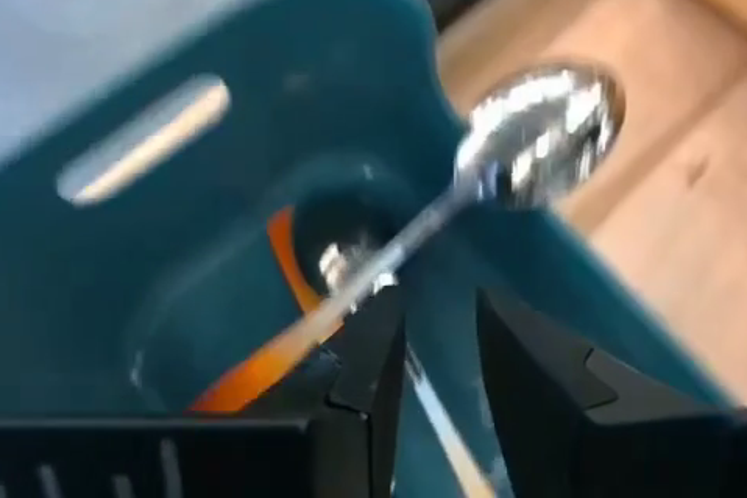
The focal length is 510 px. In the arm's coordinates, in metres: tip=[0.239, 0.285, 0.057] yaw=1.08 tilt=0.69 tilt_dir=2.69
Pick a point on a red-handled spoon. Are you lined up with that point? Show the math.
Red-handled spoon: pixel (521, 139)
Where the gripper would land if lowered vertically: (436, 340)
Gap right in the image ≈ 0.022 m
Gap up in the image ≈ 0.047 m
Image right, in the arm's axes = (cos(yaw), sin(yaw)) = (cos(1.08), sin(1.08)) = (0.471, 0.882)
Image up, in the arm's axes = (-sin(yaw), cos(yaw)) = (-0.882, 0.471)
Move = gap right · image right + gap up · image up = 0.022 · (0.471, 0.882) + 0.047 · (-0.882, 0.471) = (-0.031, 0.042) m
New position = tip + move = (0.239, 0.285) + (-0.031, 0.042) = (0.208, 0.327) m
Distance to move = √((-0.031)² + 0.042²) = 0.052 m
Lined up (within 0.02 m)? 0.052 ≥ 0.02, so no
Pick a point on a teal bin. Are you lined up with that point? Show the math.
Teal bin: pixel (130, 263)
Where the gripper would land if lowered vertically: (436, 340)
Gap right in the image ≈ -0.090 m
Gap up in the image ≈ 0.020 m
Image right, in the arm's axes = (cos(yaw), sin(yaw)) = (cos(1.08), sin(1.08)) = (0.471, 0.882)
Image up, in the arm's axes = (-sin(yaw), cos(yaw)) = (-0.882, 0.471)
Move = gap right · image right + gap up · image up = -0.090 · (0.471, 0.882) + 0.020 · (-0.882, 0.471) = (-0.060, -0.070) m
New position = tip + move = (0.239, 0.285) + (-0.060, -0.070) = (0.179, 0.215) m
Distance to move = √((-0.060)² + (-0.070)²) = 0.092 m
Lined up (within 0.02 m)? 0.092 ≥ 0.02, so no
